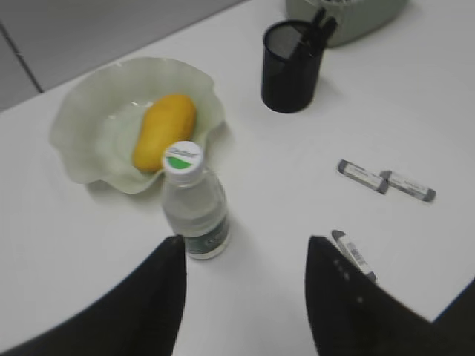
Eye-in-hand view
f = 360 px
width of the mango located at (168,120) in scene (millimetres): 57
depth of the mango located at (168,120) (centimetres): 45.0
